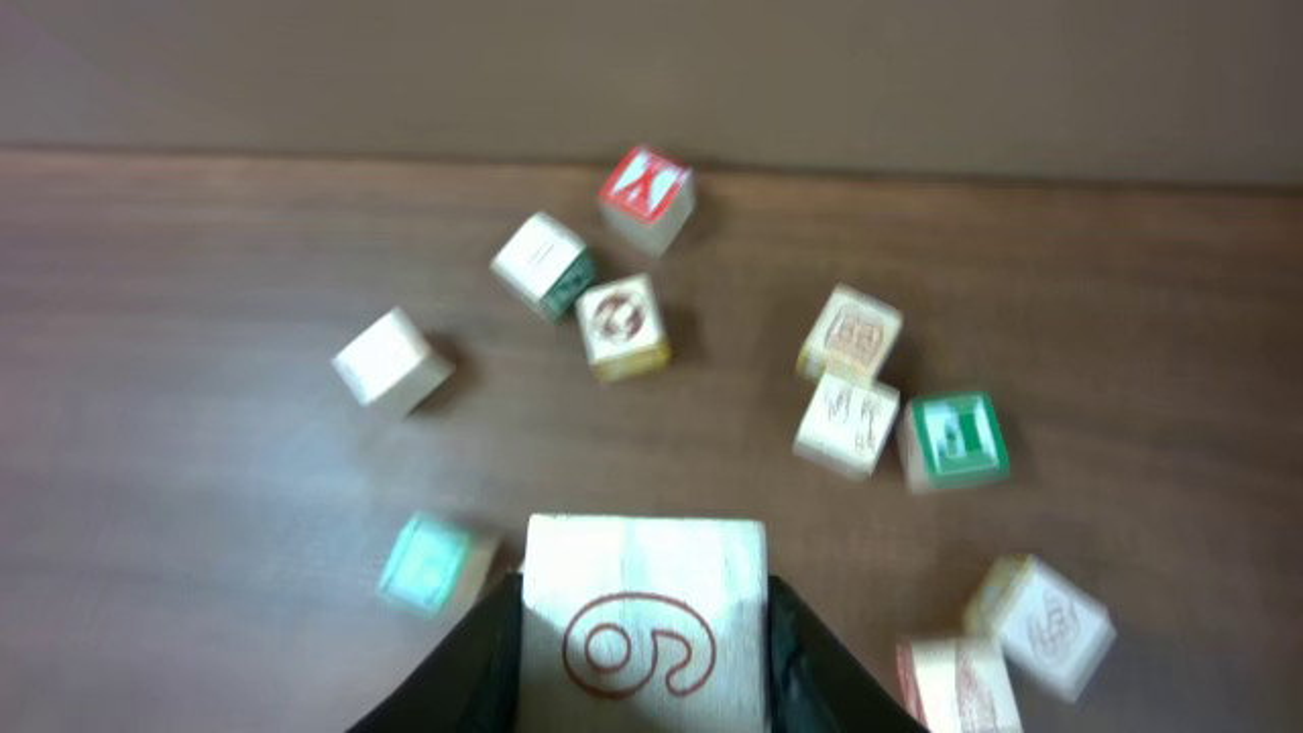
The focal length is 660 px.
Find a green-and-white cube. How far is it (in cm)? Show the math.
Position in the image: (951, 438)
Edges: (948, 396), (958, 487)
Apparent size = √((958 - 948)² + (487 - 396)²) = 92 px
Real size ≈ 3.4 cm
Depth = focal length · real size / apparent size = 660 · 3.4 / 92 = 24.4 cm
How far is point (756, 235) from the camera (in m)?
0.311
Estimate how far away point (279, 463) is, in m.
0.312
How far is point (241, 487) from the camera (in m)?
0.311
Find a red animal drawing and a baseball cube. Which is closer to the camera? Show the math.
Red animal drawing: pixel (617, 674), depth ≈ 7.7 cm
Baseball cube: pixel (648, 200), depth ≈ 28.9 cm
Compare the depths: 7.7 < 28.9
Answer: red animal drawing
